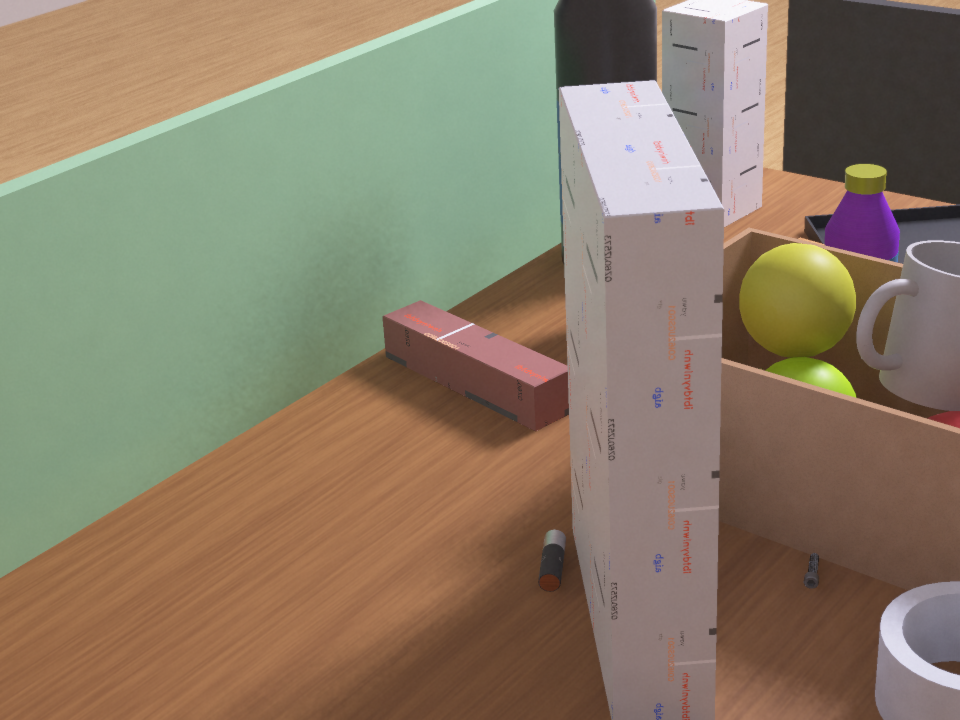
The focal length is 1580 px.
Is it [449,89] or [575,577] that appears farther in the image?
[449,89]

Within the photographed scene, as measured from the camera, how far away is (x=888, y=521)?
38.26 inches

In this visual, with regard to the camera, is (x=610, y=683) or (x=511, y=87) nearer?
(x=610, y=683)

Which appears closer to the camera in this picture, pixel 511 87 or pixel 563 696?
pixel 563 696

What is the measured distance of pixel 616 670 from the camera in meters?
0.862

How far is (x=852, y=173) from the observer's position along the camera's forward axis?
1184 millimetres

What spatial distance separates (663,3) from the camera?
5509mm

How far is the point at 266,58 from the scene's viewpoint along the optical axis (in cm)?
516.9

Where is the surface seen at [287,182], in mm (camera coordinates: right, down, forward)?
(-156, -143, 1277)

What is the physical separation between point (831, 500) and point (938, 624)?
11.6cm

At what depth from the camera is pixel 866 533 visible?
3.236ft

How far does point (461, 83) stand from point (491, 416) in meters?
0.368

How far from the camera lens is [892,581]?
3.241ft

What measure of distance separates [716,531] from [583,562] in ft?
0.604

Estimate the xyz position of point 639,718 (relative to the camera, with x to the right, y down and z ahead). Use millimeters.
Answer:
(89, 199, 878)

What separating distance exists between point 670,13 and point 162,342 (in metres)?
0.570

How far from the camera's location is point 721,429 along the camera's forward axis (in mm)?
1029

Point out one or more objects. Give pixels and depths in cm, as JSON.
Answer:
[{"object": "bolt", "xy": [812, 572], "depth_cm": 98.9}]
